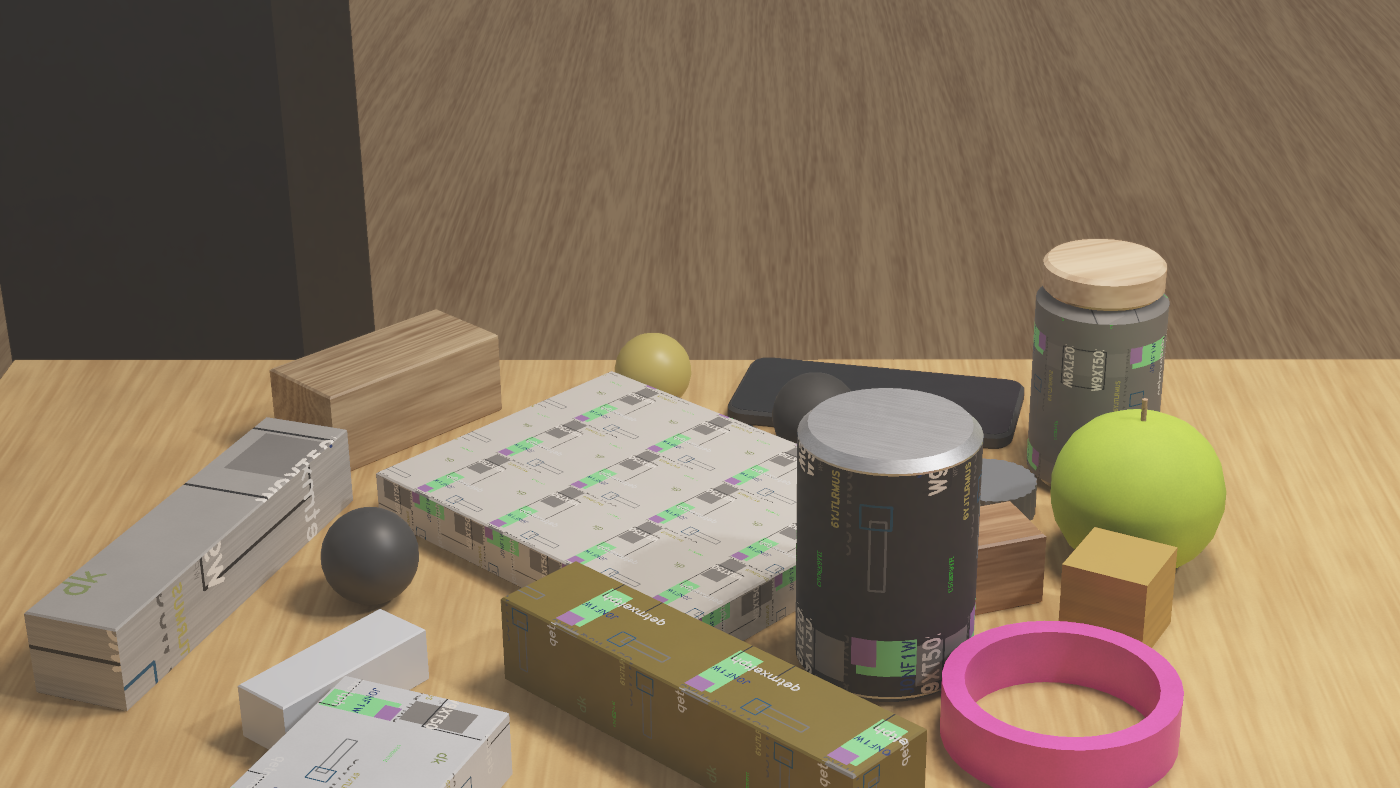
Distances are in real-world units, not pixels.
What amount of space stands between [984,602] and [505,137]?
2878 mm

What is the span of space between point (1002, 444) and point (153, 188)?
127.2 centimetres

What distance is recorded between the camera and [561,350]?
9.635 ft

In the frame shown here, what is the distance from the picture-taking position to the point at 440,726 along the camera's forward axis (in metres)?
0.832

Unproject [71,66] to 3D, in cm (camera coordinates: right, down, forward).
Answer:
(-59.8, -31.1, 210.1)

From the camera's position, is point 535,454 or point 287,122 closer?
point 535,454

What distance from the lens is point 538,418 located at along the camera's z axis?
1086 mm

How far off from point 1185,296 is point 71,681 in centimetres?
238.6

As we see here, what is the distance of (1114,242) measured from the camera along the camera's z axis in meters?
1.050

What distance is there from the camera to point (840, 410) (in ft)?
2.924

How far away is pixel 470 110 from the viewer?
153.04 inches

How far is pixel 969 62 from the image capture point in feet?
13.515

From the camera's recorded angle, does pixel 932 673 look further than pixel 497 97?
No

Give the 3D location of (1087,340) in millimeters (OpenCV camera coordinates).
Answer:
(178, -25, 1017)

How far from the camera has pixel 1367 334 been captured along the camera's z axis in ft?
9.696

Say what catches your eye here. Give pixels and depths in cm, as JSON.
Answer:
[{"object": "box", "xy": [697, 692], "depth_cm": 83.3}, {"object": "block", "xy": [325, 665], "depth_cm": 88.1}]

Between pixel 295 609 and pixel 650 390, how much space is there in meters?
0.231

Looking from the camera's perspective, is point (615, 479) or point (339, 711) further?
point (615, 479)
